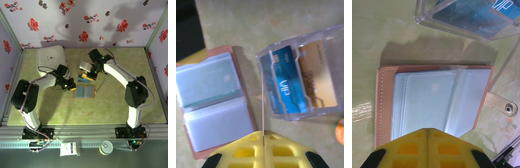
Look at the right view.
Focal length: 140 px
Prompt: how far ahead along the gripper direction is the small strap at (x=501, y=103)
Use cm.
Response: 8.6 cm.

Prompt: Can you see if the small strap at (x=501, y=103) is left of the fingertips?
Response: No.

